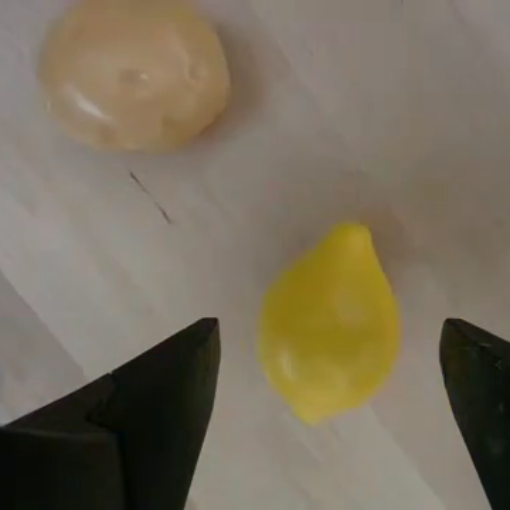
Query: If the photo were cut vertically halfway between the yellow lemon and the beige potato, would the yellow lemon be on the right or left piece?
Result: right
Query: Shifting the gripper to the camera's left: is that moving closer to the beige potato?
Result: yes
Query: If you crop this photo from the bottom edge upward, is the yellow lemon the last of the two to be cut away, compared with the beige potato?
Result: no
